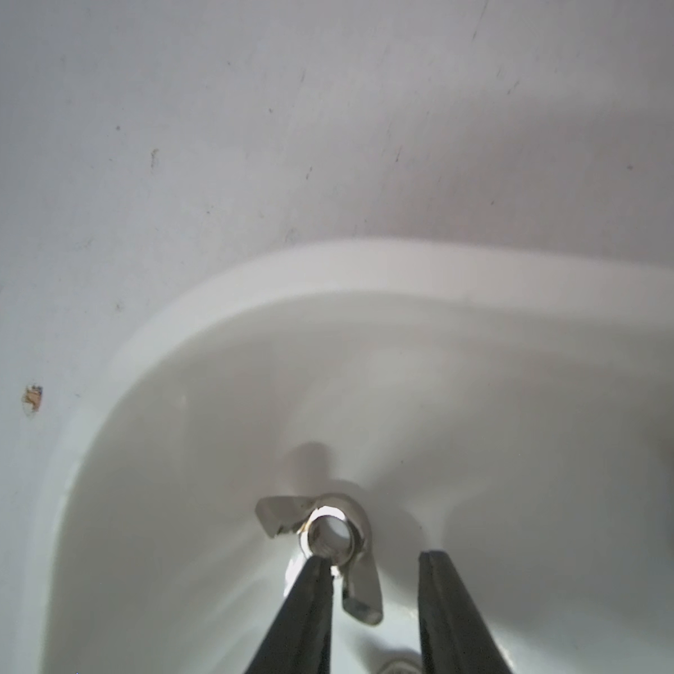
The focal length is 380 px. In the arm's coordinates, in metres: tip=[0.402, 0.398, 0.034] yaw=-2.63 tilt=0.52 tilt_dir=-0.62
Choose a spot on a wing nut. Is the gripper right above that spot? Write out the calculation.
Wing nut: at (330, 534)
Going straight down, the gripper lands at: (357, 550)
Gap right in the picture ≈ -0.007 m
Gap up in the picture ≈ 0.003 m
Picture right, in the arm's axes = (cos(yaw), sin(yaw)) = (cos(-2.63), sin(-2.63)) = (-0.872, -0.490)
Picture up, in the arm's axes = (-sin(yaw), cos(yaw)) = (0.490, -0.872)
Move = gap right × picture right + gap up × picture up = -0.007 × (-0.872, -0.490) + 0.003 × (0.490, -0.872) = (0.008, 0.001) m
Target = tip + move = (0.402, 0.398) + (0.008, 0.001) = (0.410, 0.399) m
Length of the move = √(0.008² + 0.001²) = 0.008 m
Lined up (within 0.02 m)? 0.008 < 0.02, so yes
